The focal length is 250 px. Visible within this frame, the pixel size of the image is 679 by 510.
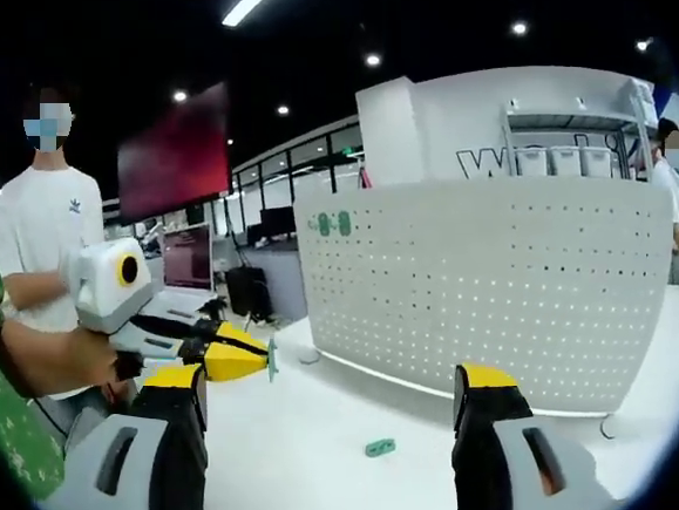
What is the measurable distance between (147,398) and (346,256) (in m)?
0.411

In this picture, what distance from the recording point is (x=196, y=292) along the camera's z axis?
75.3 cm

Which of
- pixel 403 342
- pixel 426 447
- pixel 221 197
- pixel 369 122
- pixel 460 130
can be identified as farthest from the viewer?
pixel 369 122

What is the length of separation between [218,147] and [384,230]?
501 mm

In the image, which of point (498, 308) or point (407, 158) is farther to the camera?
point (407, 158)

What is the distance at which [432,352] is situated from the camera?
381 millimetres

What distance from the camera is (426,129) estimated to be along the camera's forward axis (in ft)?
8.132

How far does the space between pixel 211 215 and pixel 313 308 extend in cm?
522.0

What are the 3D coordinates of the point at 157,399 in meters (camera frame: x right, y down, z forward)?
(-0.069, 0.056, 0.063)

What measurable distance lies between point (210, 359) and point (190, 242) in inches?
30.39

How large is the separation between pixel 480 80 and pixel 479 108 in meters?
0.365

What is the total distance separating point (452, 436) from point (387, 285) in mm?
285

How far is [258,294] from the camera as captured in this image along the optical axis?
8.402 ft

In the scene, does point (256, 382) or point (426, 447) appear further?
point (256, 382)

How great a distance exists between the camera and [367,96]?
256.1 cm

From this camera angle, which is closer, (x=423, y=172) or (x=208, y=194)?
(x=208, y=194)

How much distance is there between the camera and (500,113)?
6.202ft

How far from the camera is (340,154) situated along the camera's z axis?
3.940 meters

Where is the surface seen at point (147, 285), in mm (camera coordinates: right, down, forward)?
(-173, 28, 173)

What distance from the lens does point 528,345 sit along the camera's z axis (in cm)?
26.7

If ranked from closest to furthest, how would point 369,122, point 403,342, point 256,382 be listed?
1. point 403,342
2. point 256,382
3. point 369,122

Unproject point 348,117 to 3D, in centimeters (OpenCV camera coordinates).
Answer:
(17.0, -223.5, 359.8)

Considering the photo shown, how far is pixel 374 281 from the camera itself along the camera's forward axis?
431 millimetres
